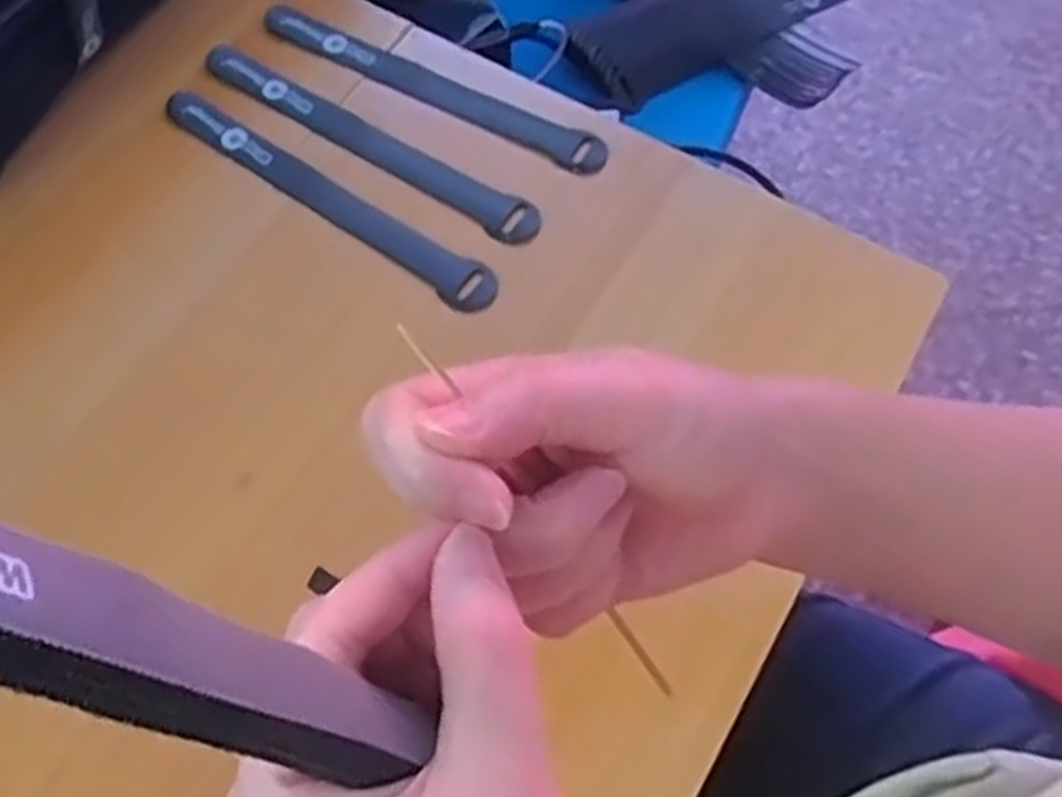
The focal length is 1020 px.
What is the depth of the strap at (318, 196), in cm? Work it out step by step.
Edges: (166, 106), (493, 301)
Real span ≈ 18.6 cm
Apparent span = √((493 - 166)² + (301 - 106)²) = 381 px
Depth = focal length · real span / apparent span = 1020 · 18.6 / 381 = 49.8 cm
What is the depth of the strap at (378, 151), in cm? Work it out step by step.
Edges: (206, 61), (537, 233)
Real span ≈ 18.9 cm
Apparent span = √((537 - 206)² + (233 - 61)²) = 373 px
Depth = focal length · real span / apparent span = 1020 · 18.9 / 373 = 51.7 cm
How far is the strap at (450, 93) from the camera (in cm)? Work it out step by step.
Edges: (264, 20), (604, 163)
Real span ≈ 19.4 cm
Apparent span = √((604 - 264)² + (163 - 20)²) = 369 px
Depth = focal length · real span / apparent span = 1020 · 19.4 / 369 = 53.6 cm
